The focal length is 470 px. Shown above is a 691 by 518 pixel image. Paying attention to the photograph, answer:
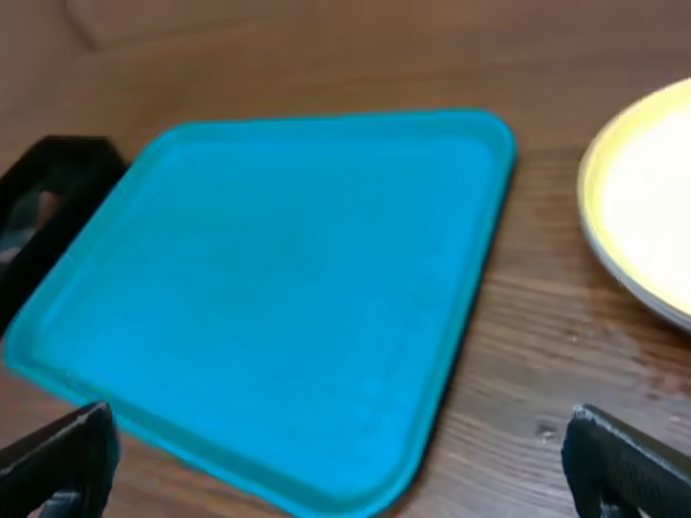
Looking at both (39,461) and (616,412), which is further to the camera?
(616,412)

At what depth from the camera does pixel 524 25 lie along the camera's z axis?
42.7 centimetres

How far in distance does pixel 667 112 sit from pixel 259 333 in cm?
29.9

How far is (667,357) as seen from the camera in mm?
231

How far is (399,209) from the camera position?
34.9 cm

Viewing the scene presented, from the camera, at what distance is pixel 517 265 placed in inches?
11.41

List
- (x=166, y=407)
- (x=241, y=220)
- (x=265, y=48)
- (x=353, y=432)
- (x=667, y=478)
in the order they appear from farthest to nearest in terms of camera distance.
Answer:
1. (x=265, y=48)
2. (x=241, y=220)
3. (x=166, y=407)
4. (x=353, y=432)
5. (x=667, y=478)

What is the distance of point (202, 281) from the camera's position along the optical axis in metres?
0.387

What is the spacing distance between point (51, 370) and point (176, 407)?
15.3 centimetres

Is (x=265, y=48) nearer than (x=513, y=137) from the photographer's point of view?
No

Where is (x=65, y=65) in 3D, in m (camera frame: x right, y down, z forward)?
(-0.544, -0.377, 0.891)

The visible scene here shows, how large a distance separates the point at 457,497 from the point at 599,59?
0.340 m

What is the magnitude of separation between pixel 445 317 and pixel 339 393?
7.9 cm

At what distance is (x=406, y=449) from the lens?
0.248 meters

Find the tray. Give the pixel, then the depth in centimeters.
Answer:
(272, 289), 35.2 centimeters

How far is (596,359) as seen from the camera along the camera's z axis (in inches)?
9.54

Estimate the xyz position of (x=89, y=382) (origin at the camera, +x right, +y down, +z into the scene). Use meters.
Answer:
(-0.204, 0.098, 0.368)

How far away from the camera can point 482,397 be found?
0.828 feet
